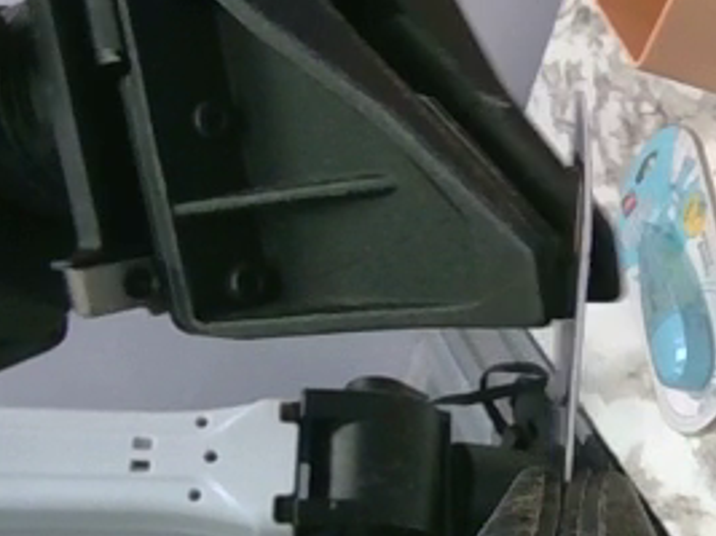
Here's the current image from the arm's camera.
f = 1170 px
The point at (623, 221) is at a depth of 24 in.
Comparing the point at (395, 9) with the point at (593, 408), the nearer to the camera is the point at (395, 9).
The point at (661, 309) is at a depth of 21 in.
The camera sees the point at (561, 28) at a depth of 29 in.
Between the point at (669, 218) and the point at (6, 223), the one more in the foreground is the point at (6, 223).
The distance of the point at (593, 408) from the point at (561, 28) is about 11 in.
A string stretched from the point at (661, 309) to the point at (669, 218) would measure 2 in.
